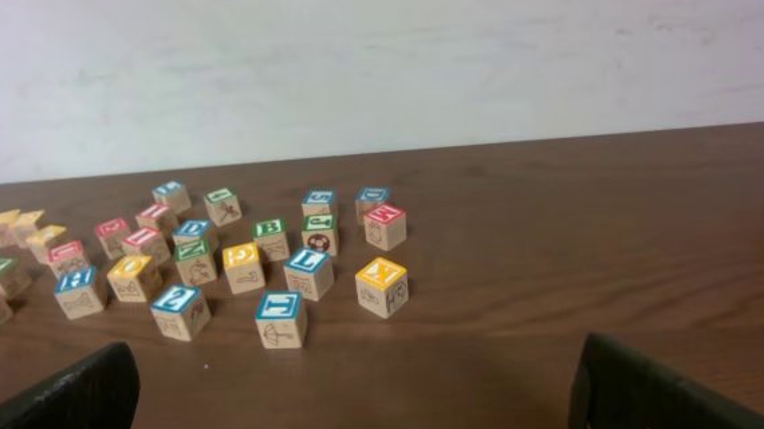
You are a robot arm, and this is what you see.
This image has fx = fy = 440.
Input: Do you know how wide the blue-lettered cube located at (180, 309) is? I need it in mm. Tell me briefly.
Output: Looks like 44 mm.
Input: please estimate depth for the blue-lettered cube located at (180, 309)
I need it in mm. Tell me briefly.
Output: Somewhere near 327 mm.
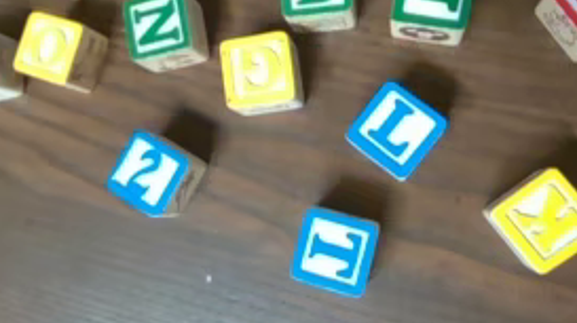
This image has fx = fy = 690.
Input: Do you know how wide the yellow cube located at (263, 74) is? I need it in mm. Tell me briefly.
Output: Looks like 32 mm.
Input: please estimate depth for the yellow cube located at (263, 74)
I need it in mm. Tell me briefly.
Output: Somewhere near 294 mm.
